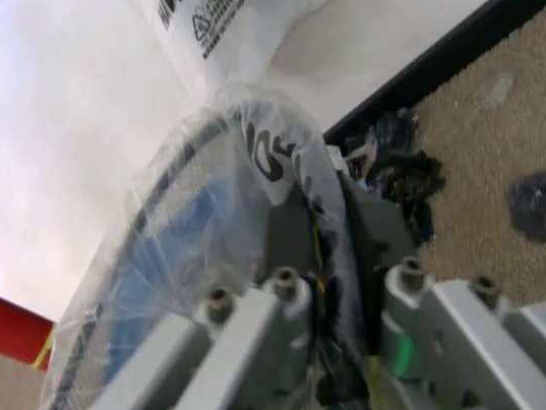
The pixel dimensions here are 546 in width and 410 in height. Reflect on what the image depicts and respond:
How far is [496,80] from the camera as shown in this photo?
0.395 meters

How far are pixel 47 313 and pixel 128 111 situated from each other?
1.676 ft

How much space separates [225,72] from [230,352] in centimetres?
28.0

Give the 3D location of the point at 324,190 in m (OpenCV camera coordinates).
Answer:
(0.018, -0.004, 0.115)

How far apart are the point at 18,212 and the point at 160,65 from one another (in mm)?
359

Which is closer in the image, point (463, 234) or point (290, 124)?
point (290, 124)

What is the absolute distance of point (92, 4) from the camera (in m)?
0.393

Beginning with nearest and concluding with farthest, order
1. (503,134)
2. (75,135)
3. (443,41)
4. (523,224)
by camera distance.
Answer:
(523,224) → (503,134) → (443,41) → (75,135)

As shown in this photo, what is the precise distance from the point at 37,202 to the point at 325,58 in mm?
515

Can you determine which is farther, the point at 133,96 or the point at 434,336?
the point at 133,96

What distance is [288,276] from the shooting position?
9.0 cm

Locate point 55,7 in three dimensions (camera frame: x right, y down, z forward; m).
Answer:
(-0.259, -0.176, 0.395)

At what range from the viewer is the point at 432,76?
1.440 feet

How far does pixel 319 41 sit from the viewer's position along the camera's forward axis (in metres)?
0.420

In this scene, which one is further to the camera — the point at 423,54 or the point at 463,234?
the point at 423,54

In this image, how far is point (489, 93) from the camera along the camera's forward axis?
0.396 meters

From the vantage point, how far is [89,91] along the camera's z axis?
45.8cm

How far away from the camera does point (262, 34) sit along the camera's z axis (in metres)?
0.347

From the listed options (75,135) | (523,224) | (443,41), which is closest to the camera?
(523,224)

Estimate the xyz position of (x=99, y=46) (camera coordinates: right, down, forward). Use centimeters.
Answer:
(-22.1, -15.2, 42.2)

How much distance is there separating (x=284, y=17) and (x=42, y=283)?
0.662 metres

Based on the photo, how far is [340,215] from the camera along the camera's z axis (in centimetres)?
11.2

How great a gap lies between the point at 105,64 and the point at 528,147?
0.515m
